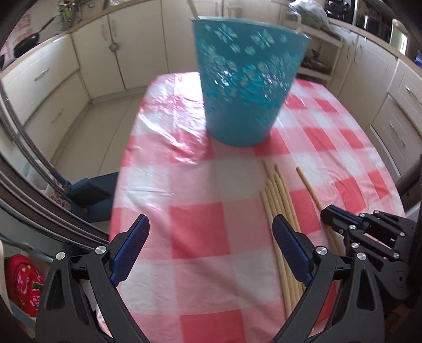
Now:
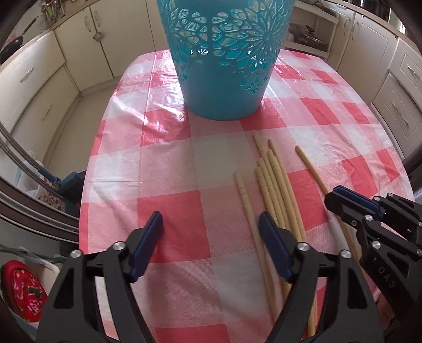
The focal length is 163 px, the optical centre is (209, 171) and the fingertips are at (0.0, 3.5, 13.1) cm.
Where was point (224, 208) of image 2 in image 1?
[241, 216]
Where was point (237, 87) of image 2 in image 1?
[254, 121]
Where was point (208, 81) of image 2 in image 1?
[232, 115]
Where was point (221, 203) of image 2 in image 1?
[239, 213]
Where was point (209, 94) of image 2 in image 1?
[231, 125]
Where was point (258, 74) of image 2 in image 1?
[271, 111]
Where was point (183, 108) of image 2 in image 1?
[205, 133]
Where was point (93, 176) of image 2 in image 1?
[125, 185]
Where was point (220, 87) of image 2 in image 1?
[241, 120]
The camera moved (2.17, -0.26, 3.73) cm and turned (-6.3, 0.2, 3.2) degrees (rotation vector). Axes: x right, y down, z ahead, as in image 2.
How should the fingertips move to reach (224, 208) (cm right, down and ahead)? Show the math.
Same point in image 1: (241, 216)
Lens distortion: small
With the camera's turn undone = (241, 216) rotated by (6.3, -0.2, -3.2) degrees = (242, 195)
Disparity in x = 242 - 224 = 18 px
Pixels from centre = 242 - 209 = 33 px
Depth = (focal length · move right - pixels from centre · move ahead) / disparity = (163 · 2.17 - 33 · 3.73) / 18 = (353.71 - 123.09) / 18 = 230.62 / 18 = 12.8 cm
Right of the camera = (x - centre x) · depth / focal length = (224 - 209) · 12.8 / 163 = 1.2 cm
Down from the camera = (y - centre y) · depth / focal length = (208 - 171) · 12.8 / 163 = 2.9 cm
Offset = (right, down, depth) - fingertips = (1.2, 2.9, 12.8) - (0.0, 3.5, 13.1) = (1.2, -0.6, -0.3) cm
Between the fingers? yes
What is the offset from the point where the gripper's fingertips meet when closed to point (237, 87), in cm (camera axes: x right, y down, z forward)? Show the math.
Same point in image 1: (254, 121)
Lens distortion: noticeable, but triangulation still works here
With the camera's turn undone = (254, 121) rotated by (6.3, -0.2, -3.2) degrees = (252, 98)
Disparity in x = 252 - 237 = 15 px
Pixels from centre = 252 - 209 = 43 px
Depth = (focal length · move right - pixels from centre · move ahead) / disparity = (163 · 2.17 - 43 · 3.73) / 15 = (353.71 - 160.39) / 15 = 193.32 / 15 = 12.9 cm
Right of the camera ≈ 2.4 cm
Down from the camera ≈ -7.4 cm
Offset = (right, down, depth) - fingertips = (2.4, -7.4, 12.9) - (0.0, 3.5, 13.1) = (2.4, -10.9, -0.2) cm
Between the fingers? no
